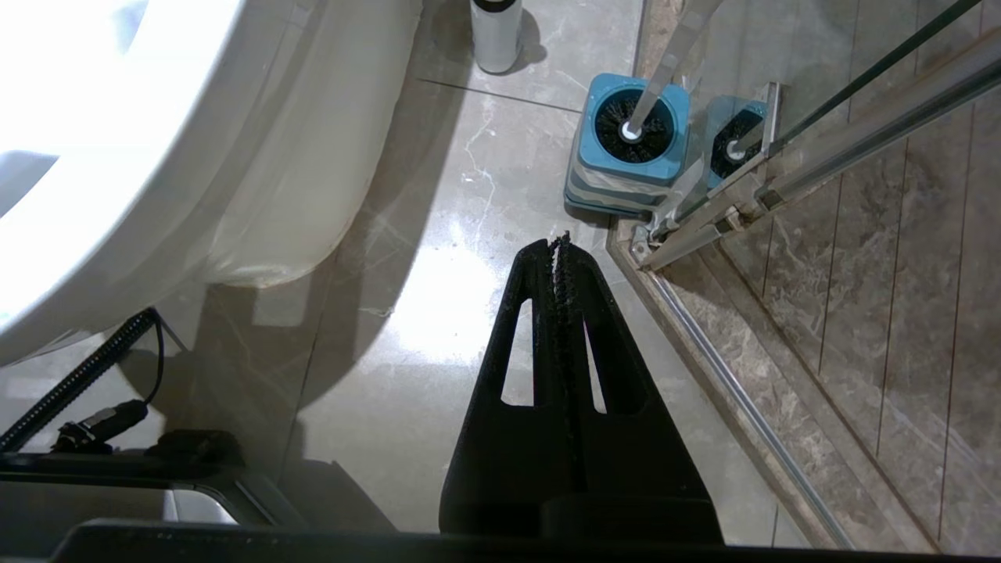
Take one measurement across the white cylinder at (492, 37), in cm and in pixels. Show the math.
Real span ~ 5.2 cm
Endpoints: (472, 37), (520, 37)
Span in the image = 520 - 472 = 48 px
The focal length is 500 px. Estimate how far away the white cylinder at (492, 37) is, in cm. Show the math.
Depth = focal length * real span / span in the image = 500 * 5.2 / 48 = 54.2 cm
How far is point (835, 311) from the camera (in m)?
0.555
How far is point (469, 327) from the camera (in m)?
0.579
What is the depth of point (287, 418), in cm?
55.8
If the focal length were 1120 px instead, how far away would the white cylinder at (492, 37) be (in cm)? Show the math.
Depth = focal length * real span / span in the image = 1120 * 5.2 / 48 = 121.3 cm
